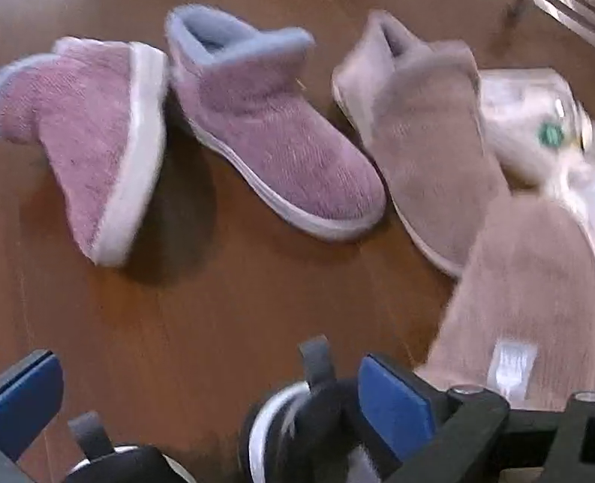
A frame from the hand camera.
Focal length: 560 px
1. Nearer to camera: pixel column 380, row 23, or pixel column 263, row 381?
Pixel column 263, row 381
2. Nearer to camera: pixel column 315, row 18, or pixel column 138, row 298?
Pixel column 138, row 298
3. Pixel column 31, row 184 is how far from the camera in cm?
46.8 cm
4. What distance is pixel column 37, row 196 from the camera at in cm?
46.3 cm
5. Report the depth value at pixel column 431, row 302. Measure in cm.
49.0 cm
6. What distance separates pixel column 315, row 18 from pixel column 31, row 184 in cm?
43.1 cm
